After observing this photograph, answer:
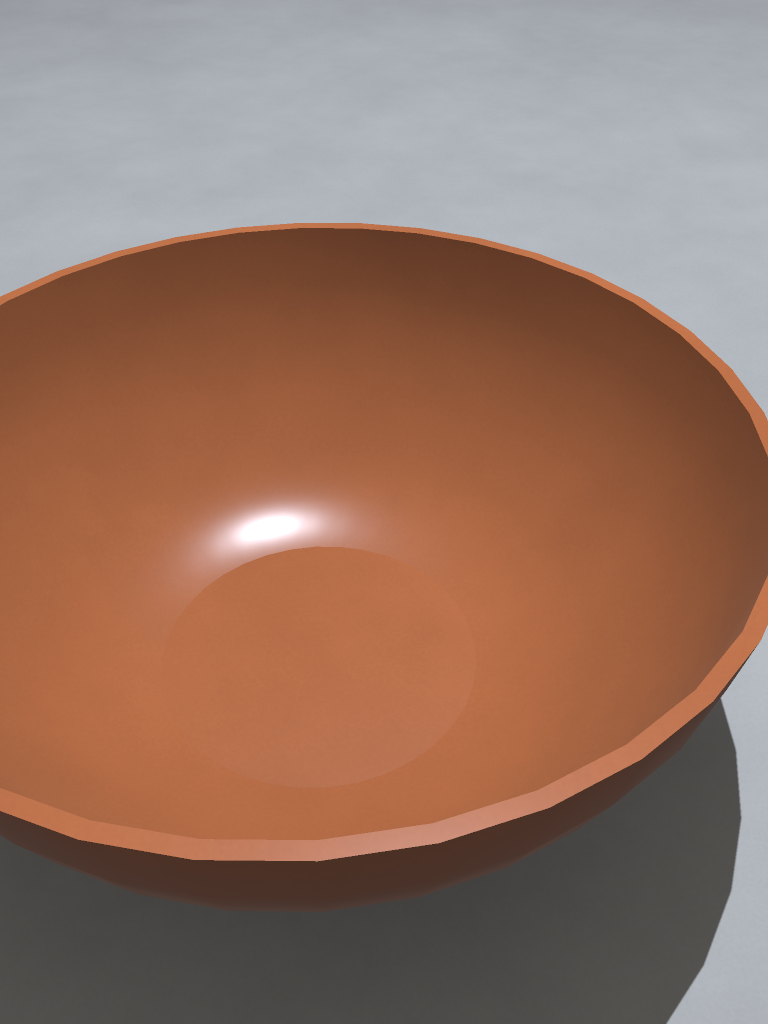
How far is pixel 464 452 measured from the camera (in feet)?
0.895

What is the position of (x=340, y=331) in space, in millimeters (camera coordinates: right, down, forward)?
(-12, -48, 278)

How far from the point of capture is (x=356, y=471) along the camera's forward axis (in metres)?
0.279

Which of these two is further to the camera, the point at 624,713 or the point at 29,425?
the point at 29,425

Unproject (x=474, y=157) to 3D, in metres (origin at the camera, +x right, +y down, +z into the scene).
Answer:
(0.041, -0.159, 0.467)

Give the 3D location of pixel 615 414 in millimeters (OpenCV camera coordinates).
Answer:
(55, -23, 247)

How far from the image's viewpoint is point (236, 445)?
0.277m

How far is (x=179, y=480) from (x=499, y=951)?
140mm

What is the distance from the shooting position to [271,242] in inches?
10.51

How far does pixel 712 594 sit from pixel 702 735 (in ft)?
0.146

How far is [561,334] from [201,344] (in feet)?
0.305

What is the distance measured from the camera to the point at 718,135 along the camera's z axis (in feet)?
1.592

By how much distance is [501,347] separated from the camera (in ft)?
0.875

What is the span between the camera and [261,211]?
0.427 meters

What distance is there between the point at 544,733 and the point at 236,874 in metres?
0.094

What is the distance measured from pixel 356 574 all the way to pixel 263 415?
0.169ft

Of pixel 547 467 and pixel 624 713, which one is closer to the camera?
pixel 624 713

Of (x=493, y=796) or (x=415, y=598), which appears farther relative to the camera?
(x=415, y=598)

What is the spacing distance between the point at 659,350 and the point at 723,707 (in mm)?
82

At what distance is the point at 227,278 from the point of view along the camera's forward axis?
10.60 inches

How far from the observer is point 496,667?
0.238 metres
